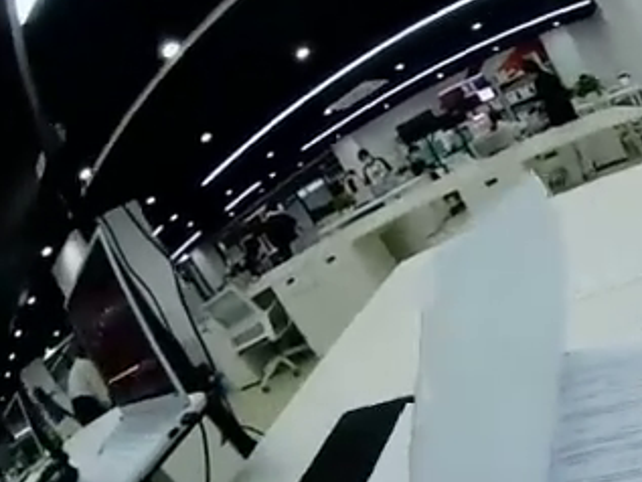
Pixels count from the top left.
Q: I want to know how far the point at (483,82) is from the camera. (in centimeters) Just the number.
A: 465.2
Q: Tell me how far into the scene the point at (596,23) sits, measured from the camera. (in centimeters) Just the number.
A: 509.0
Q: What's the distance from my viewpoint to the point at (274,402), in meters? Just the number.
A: 2.898
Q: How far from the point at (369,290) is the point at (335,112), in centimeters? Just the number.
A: 424.9
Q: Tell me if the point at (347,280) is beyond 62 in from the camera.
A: Yes.
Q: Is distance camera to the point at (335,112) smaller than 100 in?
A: No.
